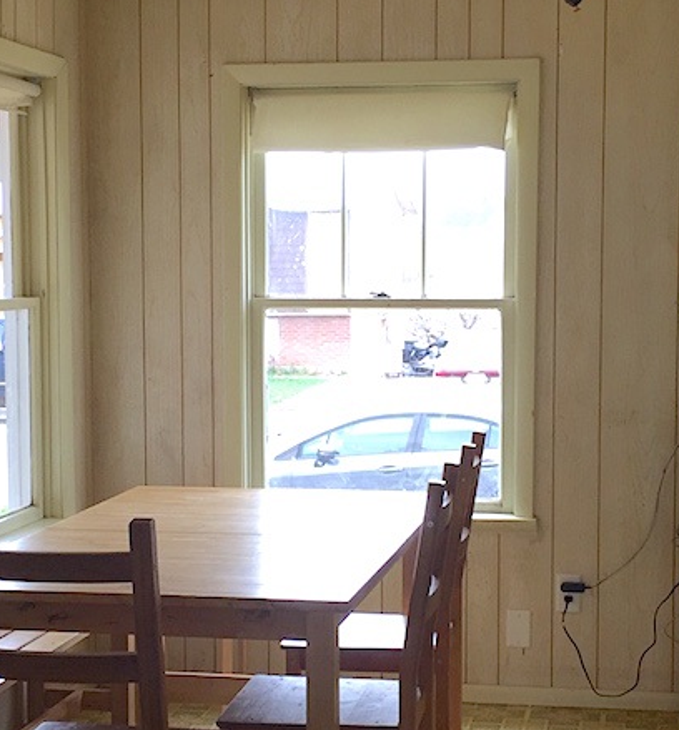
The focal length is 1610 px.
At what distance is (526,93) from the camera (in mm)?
5330

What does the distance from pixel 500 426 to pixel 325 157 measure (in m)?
1.10

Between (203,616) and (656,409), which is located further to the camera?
(656,409)

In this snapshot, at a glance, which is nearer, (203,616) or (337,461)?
(203,616)

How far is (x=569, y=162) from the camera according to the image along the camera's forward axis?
17.5 ft

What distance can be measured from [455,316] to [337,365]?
0.45 m

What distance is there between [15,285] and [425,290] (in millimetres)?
1382

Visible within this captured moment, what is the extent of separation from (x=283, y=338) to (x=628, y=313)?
3.91ft

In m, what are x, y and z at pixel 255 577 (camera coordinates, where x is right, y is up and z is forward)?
(-0.18, -0.46, 3.46)

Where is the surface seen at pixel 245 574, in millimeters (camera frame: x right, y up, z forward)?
(-205, -457, 3494)

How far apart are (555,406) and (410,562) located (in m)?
1.00

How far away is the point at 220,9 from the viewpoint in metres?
5.54

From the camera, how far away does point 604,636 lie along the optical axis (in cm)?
541

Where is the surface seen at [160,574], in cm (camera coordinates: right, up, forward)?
(-39, -46, 350)

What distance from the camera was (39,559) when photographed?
9.41 ft

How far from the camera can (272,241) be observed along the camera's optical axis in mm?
5648

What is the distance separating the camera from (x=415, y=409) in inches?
220

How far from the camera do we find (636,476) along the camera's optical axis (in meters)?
5.36

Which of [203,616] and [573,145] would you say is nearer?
[203,616]

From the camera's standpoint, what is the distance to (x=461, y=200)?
18.0ft

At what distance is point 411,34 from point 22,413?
5.94 ft
